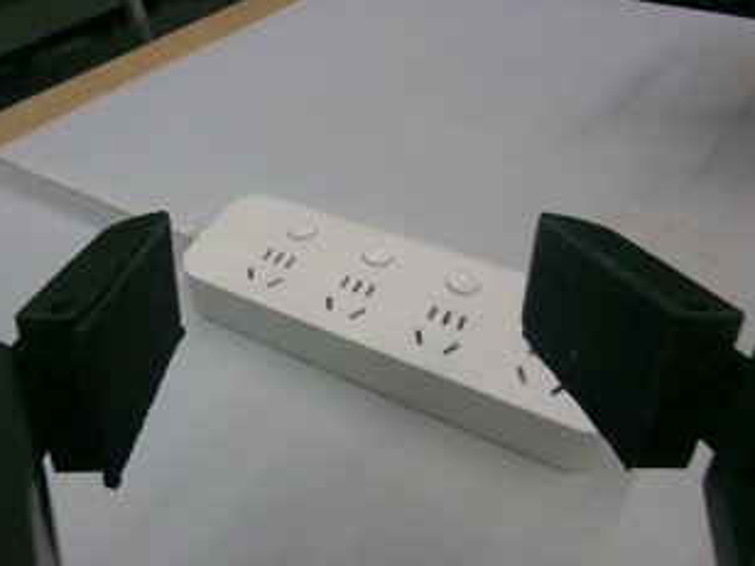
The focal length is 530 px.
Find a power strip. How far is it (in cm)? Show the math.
Position in the image: (393, 312)
Edge pixels: (380, 390), (439, 250)
Apparent size = √((439 − 380)² + (390 − 250)²) = 152 px
Physical size ≈ 7.2 cm
Depth = focal length × physical size / apparent size = 530 × 7.2 / 152 = 25.1 cm
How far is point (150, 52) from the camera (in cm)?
54.4
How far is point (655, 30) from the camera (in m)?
0.46
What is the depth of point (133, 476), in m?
0.22
